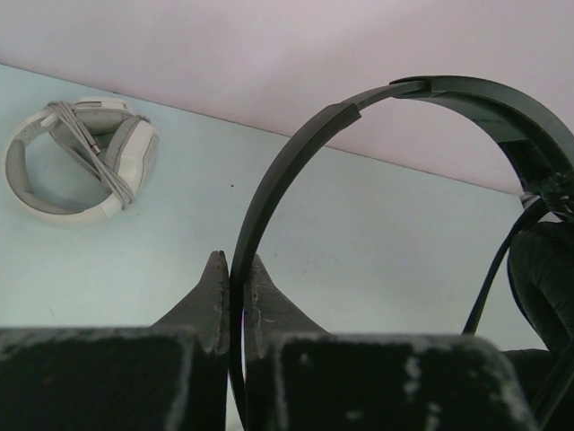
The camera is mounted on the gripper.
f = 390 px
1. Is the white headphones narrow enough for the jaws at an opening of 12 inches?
Yes.
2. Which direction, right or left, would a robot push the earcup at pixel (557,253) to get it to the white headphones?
Left.
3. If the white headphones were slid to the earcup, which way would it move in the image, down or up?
Down.
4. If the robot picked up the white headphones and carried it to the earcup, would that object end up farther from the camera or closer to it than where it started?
Closer.
